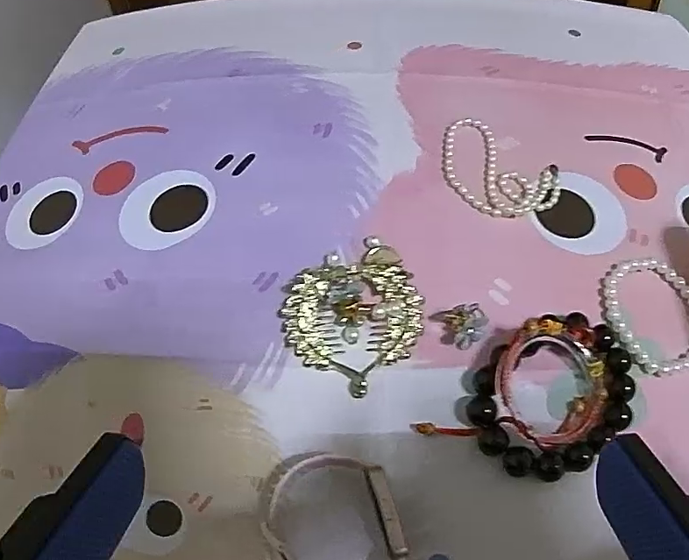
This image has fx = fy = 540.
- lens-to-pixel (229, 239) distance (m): 0.319
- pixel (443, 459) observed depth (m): 0.239
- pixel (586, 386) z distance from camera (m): 0.254
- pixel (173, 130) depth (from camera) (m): 0.380
